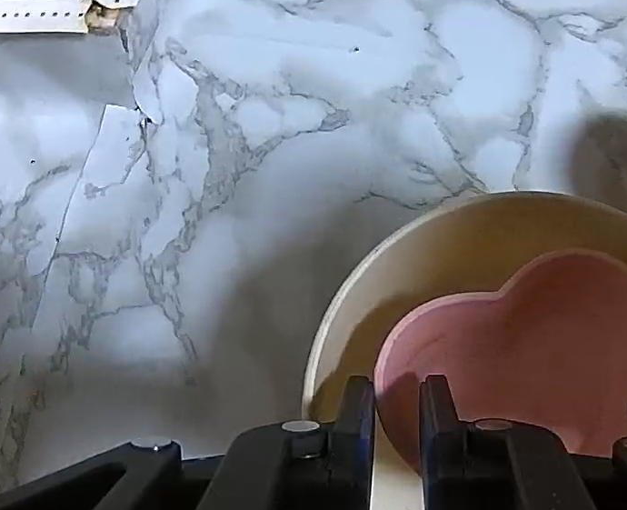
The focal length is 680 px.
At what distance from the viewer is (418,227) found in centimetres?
16.6

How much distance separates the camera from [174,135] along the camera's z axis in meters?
0.296

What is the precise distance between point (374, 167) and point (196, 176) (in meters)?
0.076

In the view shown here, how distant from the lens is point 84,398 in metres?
0.241

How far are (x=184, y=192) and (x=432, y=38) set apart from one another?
0.147 meters

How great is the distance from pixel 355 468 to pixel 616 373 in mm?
90

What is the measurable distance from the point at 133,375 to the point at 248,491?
174mm

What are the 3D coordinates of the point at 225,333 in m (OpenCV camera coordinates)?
(-0.033, 0.029, 0.255)

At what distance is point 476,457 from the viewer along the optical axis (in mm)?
105

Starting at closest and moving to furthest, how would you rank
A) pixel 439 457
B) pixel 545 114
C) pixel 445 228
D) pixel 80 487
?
pixel 80 487, pixel 439 457, pixel 445 228, pixel 545 114

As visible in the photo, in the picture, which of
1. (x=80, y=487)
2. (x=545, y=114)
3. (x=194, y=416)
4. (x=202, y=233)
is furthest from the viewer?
(x=545, y=114)

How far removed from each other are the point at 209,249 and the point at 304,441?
0.561 feet

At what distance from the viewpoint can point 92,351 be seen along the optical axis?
25.0 cm

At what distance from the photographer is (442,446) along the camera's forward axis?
0.109 meters

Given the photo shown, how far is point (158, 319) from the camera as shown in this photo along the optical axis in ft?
0.842

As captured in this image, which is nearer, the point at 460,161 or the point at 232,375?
the point at 232,375

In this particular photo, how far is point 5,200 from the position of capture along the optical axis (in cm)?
28.1

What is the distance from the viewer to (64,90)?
29.3 cm

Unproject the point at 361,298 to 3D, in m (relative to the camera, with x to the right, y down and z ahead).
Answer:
(0.011, 0.010, 0.163)

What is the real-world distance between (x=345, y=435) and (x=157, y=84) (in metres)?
0.236

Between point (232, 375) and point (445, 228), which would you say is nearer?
point (445, 228)

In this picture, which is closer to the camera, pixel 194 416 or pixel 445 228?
pixel 445 228

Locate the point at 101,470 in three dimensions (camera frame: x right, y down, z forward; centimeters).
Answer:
(-3.0, 3.0, 8.9)
